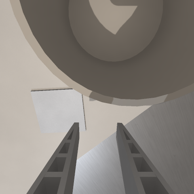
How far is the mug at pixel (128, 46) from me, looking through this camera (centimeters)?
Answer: 12.9 centimeters
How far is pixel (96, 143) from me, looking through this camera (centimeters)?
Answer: 17.8 centimeters
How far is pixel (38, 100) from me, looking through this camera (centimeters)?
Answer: 15.3 centimeters
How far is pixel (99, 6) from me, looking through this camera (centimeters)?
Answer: 11.7 centimeters
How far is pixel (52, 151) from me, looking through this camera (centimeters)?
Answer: 18.4 centimeters
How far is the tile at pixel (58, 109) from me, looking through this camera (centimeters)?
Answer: 15.7 centimeters
